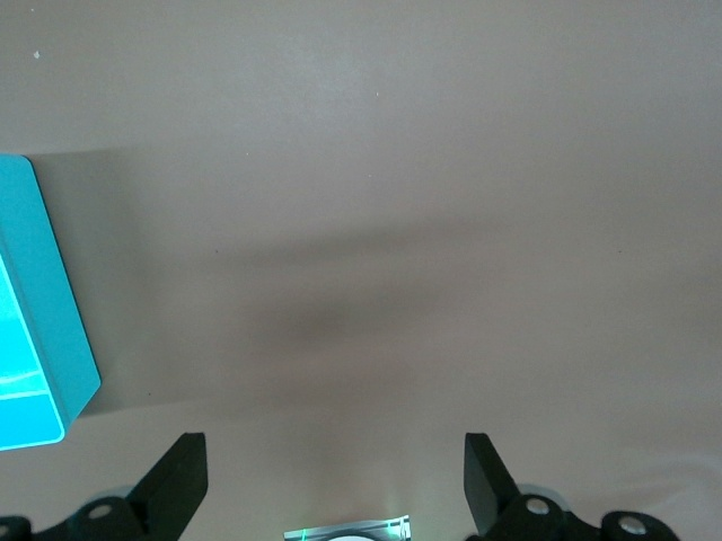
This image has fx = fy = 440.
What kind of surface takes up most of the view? It is a plain, smooth, greyish-brown surface with a few small specks on it.
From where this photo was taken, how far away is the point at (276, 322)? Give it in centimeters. 57 cm
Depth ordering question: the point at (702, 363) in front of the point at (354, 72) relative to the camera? nope
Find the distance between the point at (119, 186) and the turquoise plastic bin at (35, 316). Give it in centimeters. 17 cm
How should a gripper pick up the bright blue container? Grip it gently by one of its side walls or its rim, without squeezing hard enough to bend it.
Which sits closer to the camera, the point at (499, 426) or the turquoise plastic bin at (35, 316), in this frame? the turquoise plastic bin at (35, 316)
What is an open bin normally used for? Holding or sorting items
